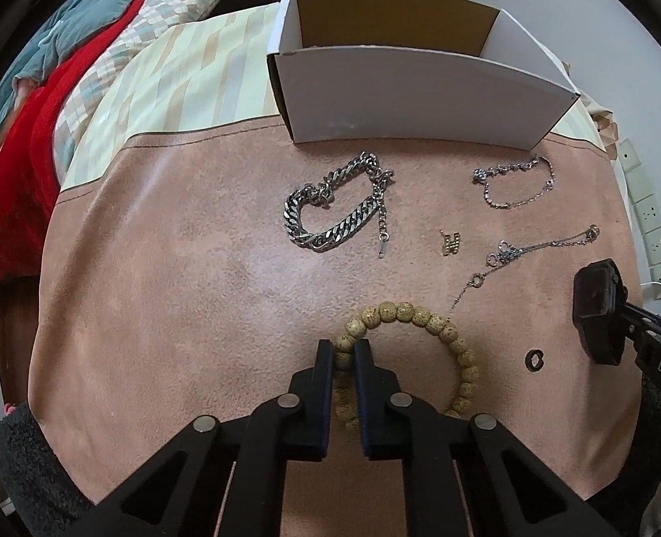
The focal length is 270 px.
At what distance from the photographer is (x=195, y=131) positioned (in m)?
0.17

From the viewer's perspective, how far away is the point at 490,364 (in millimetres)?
124

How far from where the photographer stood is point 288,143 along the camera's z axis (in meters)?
0.16

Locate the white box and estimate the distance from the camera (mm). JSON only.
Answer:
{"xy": [411, 94], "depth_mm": 119}

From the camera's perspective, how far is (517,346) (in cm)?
12.5

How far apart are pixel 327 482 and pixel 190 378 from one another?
9.4cm

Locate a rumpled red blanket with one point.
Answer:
[23,160]

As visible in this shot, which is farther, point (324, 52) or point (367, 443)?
point (324, 52)

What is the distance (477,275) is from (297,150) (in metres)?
0.13

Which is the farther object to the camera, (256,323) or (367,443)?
(256,323)

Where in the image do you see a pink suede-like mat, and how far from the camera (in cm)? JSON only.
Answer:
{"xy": [184, 263], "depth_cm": 14.4}

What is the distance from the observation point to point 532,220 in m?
0.14

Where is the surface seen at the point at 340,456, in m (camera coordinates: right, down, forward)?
(0.004, 0.097, 0.117)

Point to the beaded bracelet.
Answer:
(411, 314)

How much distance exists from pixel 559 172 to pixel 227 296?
0.25 m

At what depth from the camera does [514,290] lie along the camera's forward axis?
0.13 m

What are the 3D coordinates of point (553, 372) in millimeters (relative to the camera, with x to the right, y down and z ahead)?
(138, 64, 118)

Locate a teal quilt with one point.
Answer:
(72, 22)

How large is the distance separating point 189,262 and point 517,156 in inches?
9.11

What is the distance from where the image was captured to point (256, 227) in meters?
0.15

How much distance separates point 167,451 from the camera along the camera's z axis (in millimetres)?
49

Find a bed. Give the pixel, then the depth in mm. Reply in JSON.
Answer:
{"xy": [161, 85], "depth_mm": 182}

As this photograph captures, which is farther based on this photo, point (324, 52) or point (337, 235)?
point (337, 235)
